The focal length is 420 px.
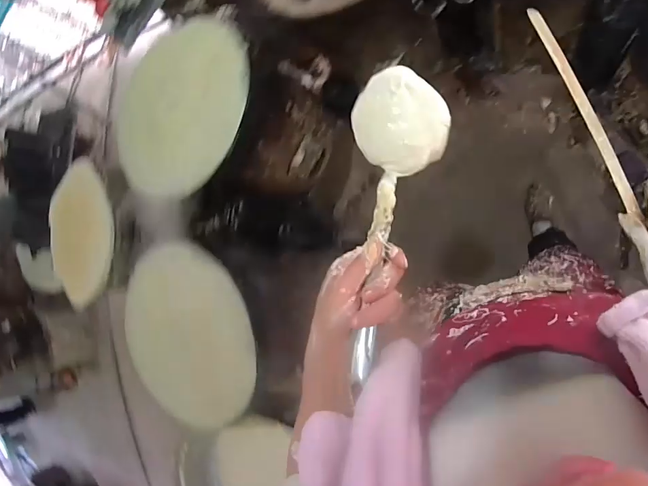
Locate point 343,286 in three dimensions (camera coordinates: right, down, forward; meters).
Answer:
(0.017, 0.039, 0.374)

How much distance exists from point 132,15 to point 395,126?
0.883 m

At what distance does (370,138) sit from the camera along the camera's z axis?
43.5cm

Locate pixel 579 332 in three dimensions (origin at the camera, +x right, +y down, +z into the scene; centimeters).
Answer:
(18.6, 7.1, 26.5)

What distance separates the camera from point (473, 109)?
136.0 cm

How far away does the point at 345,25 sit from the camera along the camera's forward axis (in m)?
0.787

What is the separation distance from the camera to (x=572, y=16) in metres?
0.702

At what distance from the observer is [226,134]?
2.484ft

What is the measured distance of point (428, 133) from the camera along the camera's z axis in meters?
0.413

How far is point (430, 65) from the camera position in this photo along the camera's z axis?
1040 mm

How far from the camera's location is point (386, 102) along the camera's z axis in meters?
0.419

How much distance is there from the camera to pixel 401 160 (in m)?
0.426

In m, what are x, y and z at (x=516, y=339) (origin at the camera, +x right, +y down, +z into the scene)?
(0.134, 0.071, 0.271)
